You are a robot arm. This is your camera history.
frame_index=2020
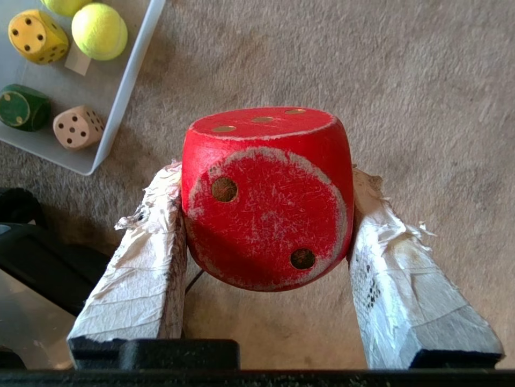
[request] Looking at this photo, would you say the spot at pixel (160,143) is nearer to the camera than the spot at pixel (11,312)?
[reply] No
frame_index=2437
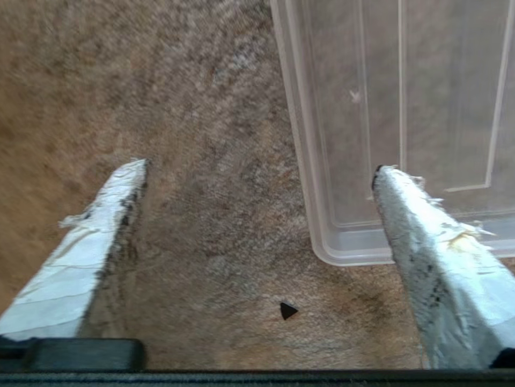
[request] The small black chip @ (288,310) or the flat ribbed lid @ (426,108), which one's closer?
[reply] flat ribbed lid
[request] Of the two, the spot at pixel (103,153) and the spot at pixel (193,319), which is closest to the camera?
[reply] spot at pixel (103,153)
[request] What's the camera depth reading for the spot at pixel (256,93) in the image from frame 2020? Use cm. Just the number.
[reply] 51
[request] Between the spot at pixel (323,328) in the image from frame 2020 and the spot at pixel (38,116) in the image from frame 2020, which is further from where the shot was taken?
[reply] spot at pixel (323,328) in the image from frame 2020
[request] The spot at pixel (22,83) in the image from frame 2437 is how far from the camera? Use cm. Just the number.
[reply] 17
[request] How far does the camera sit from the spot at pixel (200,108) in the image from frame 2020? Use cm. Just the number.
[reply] 51
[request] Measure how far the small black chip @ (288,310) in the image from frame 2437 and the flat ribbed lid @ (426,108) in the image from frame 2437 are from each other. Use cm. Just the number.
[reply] 14
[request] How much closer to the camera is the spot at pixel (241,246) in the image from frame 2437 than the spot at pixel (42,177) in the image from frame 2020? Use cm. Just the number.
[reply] 32
